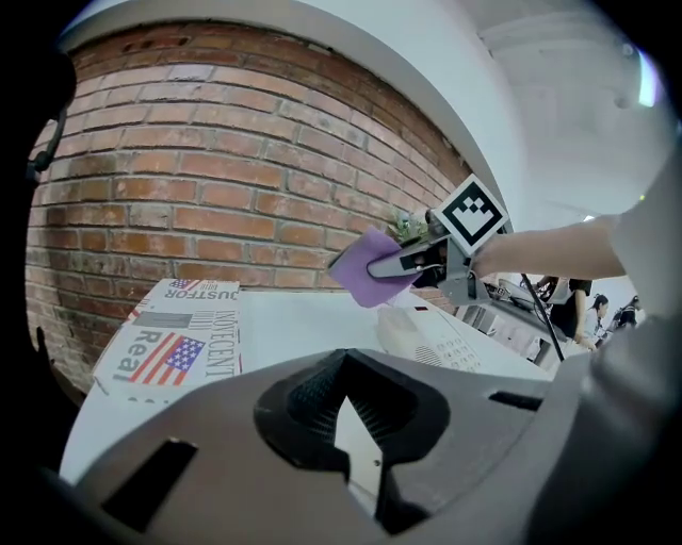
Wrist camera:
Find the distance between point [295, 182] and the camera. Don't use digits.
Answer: Thirty-four centimetres.
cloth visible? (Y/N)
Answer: Y.
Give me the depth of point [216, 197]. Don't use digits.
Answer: Twenty-seven centimetres.
